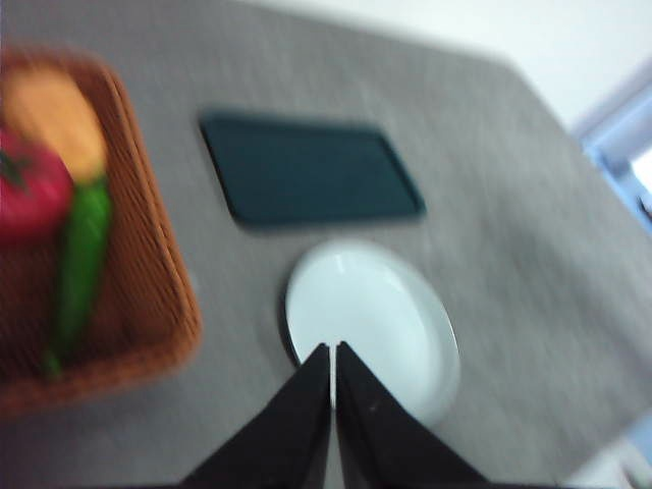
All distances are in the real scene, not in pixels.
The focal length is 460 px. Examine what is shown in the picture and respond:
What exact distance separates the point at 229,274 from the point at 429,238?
27.2cm

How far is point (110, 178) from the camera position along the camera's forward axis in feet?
1.196

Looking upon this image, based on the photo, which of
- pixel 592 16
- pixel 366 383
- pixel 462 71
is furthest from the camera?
pixel 592 16

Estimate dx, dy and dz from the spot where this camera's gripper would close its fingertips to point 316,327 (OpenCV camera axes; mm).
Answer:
(-17, 45, 296)

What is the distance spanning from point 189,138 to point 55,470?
0.318 m

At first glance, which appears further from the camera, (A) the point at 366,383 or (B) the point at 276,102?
(B) the point at 276,102

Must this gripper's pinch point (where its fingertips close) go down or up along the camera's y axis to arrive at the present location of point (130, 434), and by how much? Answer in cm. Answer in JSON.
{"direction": "down", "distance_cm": 9.6}

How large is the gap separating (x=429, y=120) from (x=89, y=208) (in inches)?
21.99

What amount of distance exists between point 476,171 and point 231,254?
1.505 ft

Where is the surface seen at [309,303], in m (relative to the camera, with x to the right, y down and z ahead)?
(-0.023, 0.054, 0.428)

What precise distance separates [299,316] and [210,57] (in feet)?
1.157

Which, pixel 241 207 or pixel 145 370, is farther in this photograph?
pixel 241 207

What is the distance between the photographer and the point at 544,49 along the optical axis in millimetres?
1070

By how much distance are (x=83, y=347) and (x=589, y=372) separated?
0.567 m

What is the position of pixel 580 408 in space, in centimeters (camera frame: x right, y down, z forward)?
(28.5, 18.9, 53.9)

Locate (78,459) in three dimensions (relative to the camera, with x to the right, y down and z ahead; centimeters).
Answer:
(-15.7, 13.3, 28.6)

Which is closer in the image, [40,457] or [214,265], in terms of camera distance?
[40,457]

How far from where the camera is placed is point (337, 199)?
0.530 meters

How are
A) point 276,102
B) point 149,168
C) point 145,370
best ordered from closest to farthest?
point 145,370
point 149,168
point 276,102

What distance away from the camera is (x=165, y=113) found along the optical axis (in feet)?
1.578

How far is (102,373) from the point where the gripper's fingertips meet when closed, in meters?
0.196

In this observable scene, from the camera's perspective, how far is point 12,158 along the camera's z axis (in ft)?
0.965

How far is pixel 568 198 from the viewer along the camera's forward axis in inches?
33.02

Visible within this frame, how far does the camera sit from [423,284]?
50.0cm

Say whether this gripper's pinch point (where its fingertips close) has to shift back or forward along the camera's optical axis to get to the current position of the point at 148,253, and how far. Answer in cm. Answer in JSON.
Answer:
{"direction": "forward", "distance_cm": 20.5}

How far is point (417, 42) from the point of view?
0.906 metres

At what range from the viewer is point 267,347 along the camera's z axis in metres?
0.390
